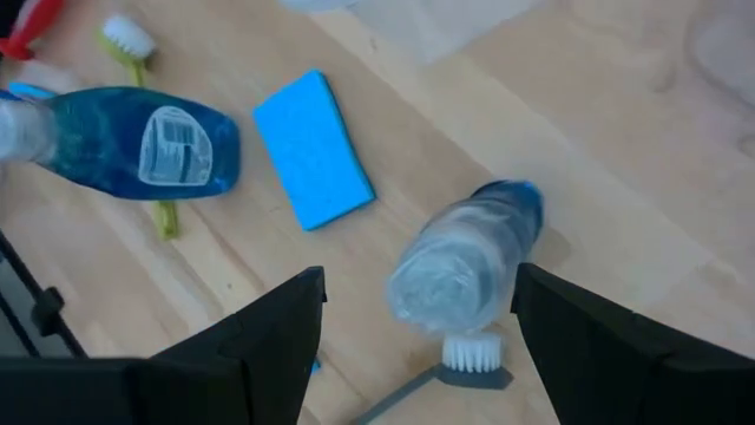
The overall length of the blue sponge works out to 4 inches.
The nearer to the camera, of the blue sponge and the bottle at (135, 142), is the bottle.
